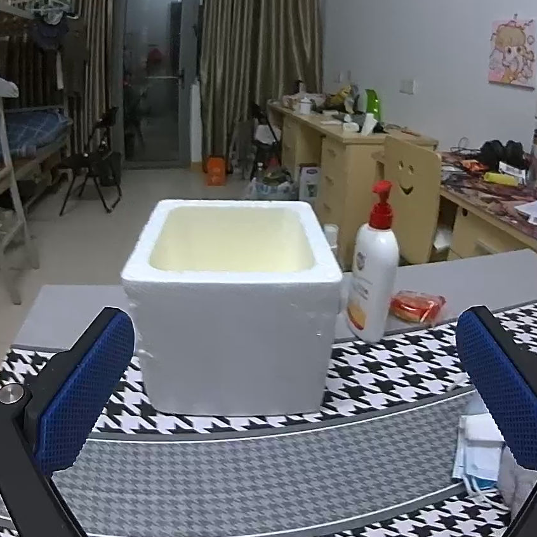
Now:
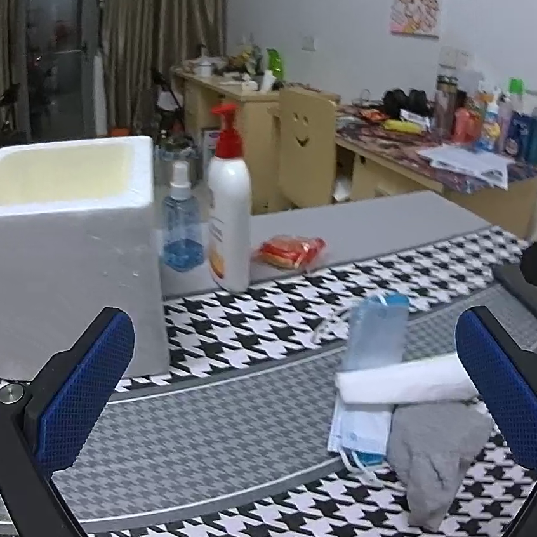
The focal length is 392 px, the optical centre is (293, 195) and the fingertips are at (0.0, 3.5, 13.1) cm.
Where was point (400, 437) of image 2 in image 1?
[508, 467]
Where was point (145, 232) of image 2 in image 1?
[333, 301]
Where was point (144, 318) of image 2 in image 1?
[313, 367]
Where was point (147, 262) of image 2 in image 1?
[330, 325]
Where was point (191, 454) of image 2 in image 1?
[342, 479]
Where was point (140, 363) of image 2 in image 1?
[293, 402]
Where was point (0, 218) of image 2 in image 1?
[202, 284]
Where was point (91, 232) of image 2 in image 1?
[289, 300]
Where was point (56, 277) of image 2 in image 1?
[245, 334]
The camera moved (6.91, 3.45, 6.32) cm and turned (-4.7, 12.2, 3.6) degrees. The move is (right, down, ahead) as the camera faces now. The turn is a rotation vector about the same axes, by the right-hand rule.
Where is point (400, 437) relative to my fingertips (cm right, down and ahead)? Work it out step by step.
Same point in image 1: (508, 467)
Lens distortion: too large to triangulate
Estimated depth ≈ 23.0 cm
Right of the camera ≈ 7.5 cm
Down from the camera ≈ 17.0 cm
Offset = (right, down, depth) - fingertips = (7.5, 17.0, 23.0) - (0.0, 3.5, 13.1) = (7.5, 13.5, 9.9) cm
Would the fingertips close on that exact spot? no
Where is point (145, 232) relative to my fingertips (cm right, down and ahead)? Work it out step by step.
Same point in image 1: (333, 301)
Lens distortion: too large to triangulate
Estimated depth ≈ 24.3 cm
Right of the camera ≈ -9.7 cm
Down from the camera ≈ 2.4 cm
Offset = (right, down, depth) - fingertips = (-9.7, 2.4, 24.3) - (0.0, 3.5, 13.1) = (-9.7, -1.1, 11.2) cm
Would the fingertips close on that exact spot? no
